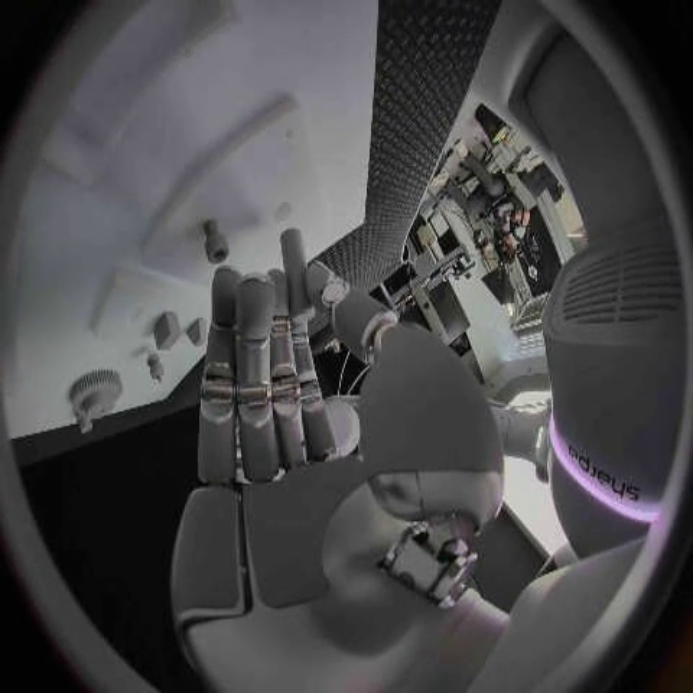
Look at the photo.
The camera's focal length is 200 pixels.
Camera distance of the spot at (475, 288)?
1) 256.8 centimetres
2) 152.9 centimetres
Answer: 1)
Camera distance of the spot at (220, 149)?
1) 3.4 centimetres
2) 11.8 centimetres
3) 6.3 centimetres
4) 22.1 centimetres
Answer: 3)
Camera distance of the spot at (298, 146)?
1) 5.0 centimetres
2) 9.0 centimetres
Answer: 2)
Camera distance of the spot at (493, 249)?
1) 198.4 centimetres
2) 1749.4 centimetres
3) 409.9 centimetres
4) 846.8 centimetres
Answer: 1)
Camera distance of the spot at (403, 295)?
1) 117.2 centimetres
2) 76.1 centimetres
Answer: 1)
Camera distance of the spot at (244, 162)?
1) 4.5 centimetres
2) 7.7 centimetres
Answer: 2)
